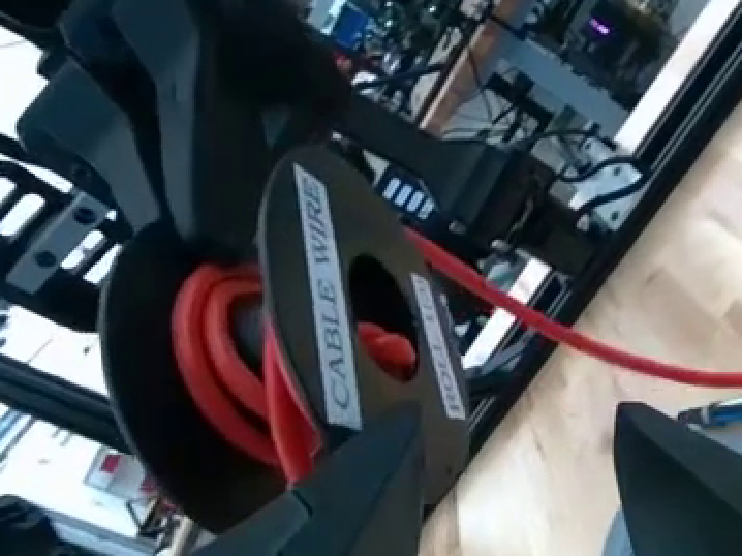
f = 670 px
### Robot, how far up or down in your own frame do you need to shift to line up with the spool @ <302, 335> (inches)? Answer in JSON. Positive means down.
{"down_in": -0.6}

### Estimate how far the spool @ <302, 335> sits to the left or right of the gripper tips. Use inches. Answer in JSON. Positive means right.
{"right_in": -1.4}

